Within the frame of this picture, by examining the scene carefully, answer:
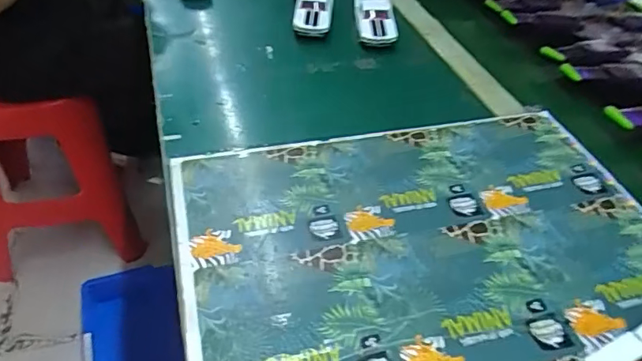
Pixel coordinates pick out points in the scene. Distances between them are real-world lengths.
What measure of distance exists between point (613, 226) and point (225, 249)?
0.370 meters

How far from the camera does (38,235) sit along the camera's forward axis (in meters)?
1.365

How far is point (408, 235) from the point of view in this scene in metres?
0.467

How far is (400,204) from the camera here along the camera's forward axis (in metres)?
0.496

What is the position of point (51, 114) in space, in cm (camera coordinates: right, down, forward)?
(-56.6, -13.9, 101.9)

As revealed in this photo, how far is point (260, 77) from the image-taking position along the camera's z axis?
670 millimetres

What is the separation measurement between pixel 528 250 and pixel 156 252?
48.52 inches

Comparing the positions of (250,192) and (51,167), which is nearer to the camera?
(250,192)

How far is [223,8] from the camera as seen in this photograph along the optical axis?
2.780ft

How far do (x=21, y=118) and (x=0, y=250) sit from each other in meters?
0.365

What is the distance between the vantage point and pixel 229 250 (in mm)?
442

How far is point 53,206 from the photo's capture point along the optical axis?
1.147 meters

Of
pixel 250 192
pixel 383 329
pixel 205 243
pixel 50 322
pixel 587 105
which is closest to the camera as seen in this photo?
pixel 383 329

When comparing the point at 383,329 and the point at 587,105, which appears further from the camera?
the point at 587,105

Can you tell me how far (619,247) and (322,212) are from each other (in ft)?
0.904

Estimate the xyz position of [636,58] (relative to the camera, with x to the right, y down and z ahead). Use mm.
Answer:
(424, -165, 686)

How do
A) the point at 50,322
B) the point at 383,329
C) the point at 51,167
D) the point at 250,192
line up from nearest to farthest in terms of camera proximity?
the point at 383,329 → the point at 250,192 → the point at 50,322 → the point at 51,167

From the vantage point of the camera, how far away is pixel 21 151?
1425mm

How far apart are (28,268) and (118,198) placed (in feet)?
1.132

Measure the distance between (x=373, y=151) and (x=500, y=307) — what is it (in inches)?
8.46

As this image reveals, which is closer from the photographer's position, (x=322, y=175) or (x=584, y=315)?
(x=584, y=315)

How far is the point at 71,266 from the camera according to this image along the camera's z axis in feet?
4.458

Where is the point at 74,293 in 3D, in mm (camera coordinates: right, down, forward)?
(-667, 305, 1322)
